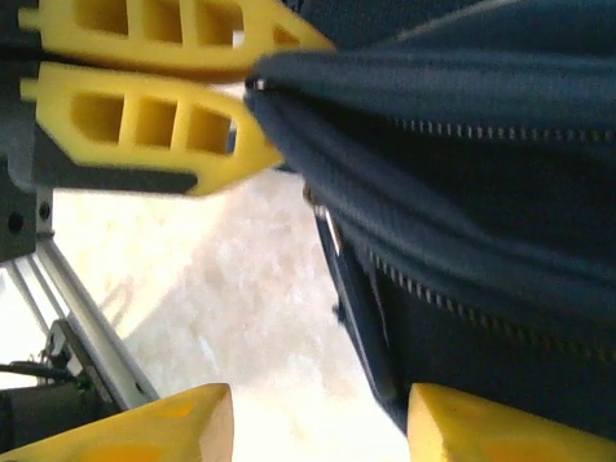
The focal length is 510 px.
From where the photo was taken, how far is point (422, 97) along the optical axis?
0.272ft

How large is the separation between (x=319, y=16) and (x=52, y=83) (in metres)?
0.08

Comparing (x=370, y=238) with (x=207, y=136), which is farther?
(x=207, y=136)

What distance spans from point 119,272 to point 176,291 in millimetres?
85

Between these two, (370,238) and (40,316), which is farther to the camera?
(40,316)

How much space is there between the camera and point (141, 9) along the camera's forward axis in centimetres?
10.7

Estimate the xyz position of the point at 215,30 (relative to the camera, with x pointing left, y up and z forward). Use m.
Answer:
(0.022, 0.047, 0.118)

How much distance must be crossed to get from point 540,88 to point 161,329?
0.33 meters

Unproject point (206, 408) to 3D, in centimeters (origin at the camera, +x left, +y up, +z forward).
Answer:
(1.6, -2.7, 8.0)

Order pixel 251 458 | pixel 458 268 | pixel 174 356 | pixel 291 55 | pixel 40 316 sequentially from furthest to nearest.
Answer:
pixel 40 316 → pixel 174 356 → pixel 251 458 → pixel 291 55 → pixel 458 268

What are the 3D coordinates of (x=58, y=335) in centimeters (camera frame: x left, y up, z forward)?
(22.1, -9.3, 45.5)

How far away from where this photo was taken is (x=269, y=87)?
0.11 meters

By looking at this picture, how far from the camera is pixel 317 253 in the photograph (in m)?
0.27

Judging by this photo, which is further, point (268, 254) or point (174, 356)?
point (174, 356)

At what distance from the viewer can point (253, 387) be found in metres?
0.29

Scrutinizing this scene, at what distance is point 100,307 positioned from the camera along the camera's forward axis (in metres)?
0.43

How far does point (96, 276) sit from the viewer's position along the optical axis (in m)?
0.44

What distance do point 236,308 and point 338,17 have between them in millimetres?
203

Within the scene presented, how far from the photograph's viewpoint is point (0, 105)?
106mm

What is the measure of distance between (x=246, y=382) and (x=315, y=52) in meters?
0.23

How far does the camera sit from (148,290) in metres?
0.38

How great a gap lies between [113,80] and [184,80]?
0.02 metres

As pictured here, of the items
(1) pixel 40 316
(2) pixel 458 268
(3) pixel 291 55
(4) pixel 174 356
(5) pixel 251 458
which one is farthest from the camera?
(1) pixel 40 316
